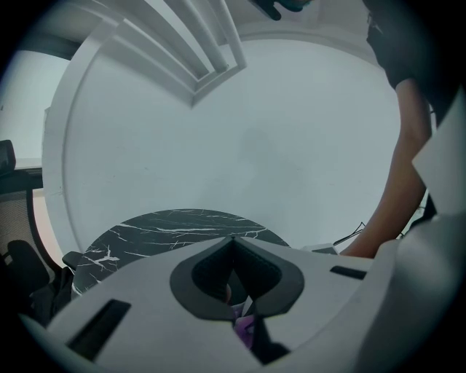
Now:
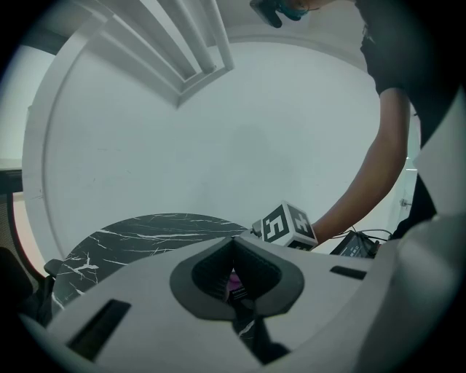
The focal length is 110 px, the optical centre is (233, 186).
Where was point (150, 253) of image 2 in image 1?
[170, 246]
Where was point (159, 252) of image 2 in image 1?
[178, 245]
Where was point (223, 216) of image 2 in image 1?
[238, 212]
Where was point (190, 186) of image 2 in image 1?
[205, 183]
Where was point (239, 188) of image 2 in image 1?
[253, 185]
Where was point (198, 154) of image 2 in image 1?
[213, 152]
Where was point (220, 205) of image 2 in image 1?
[235, 201]
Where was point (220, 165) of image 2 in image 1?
[235, 163]
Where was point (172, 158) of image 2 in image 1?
[188, 156]
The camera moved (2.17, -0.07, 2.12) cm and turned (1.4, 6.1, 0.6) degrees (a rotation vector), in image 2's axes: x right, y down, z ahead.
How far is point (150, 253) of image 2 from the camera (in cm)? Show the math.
Same point in image 1: (170, 246)
Lens distortion: too large to triangulate
Estimated depth ≈ 29.6 cm
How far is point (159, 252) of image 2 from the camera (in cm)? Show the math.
Same point in image 1: (178, 245)
Lens distortion: too large to triangulate
Estimated depth ≈ 31.6 cm
